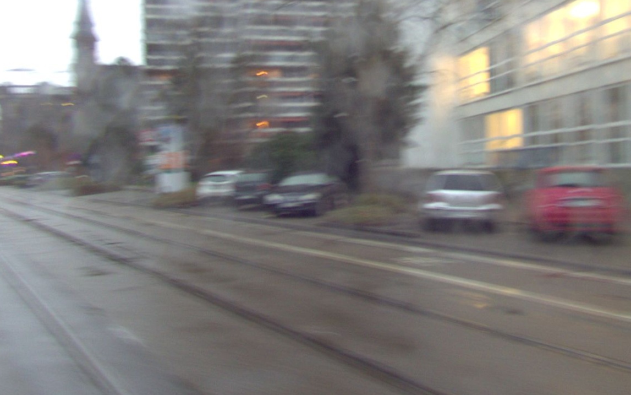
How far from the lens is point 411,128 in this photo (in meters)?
24.7

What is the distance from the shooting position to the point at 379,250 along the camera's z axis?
31.8 feet

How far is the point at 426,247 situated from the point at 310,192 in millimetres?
7330

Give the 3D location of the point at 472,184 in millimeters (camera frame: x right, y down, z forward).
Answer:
(3502, -279, 12079)

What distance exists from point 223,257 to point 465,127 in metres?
26.1

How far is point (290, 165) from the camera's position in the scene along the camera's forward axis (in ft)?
94.4

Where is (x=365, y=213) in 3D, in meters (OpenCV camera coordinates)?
(1.25, 0.38, 13.70)

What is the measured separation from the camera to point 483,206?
39.4 feet

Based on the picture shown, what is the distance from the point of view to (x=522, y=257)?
8.70 metres

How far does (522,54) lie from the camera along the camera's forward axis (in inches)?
986

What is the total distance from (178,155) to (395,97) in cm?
1303

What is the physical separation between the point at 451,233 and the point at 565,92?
13.0 metres

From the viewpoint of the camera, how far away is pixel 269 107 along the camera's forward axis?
60469 mm

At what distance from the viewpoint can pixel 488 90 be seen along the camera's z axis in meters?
28.9

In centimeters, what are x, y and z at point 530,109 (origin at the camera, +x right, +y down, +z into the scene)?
(1012, -400, 2528)

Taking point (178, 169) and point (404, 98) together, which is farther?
point (178, 169)

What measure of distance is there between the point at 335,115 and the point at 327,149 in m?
2.44

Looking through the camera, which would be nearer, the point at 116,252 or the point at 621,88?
the point at 116,252

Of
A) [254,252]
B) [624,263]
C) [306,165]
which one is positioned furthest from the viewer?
[306,165]

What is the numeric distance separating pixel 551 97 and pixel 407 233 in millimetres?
14708

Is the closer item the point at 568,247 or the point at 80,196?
the point at 568,247

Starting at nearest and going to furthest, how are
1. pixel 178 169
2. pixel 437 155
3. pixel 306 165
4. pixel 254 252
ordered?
pixel 254 252
pixel 306 165
pixel 178 169
pixel 437 155

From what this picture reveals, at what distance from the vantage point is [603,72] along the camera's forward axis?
763 inches
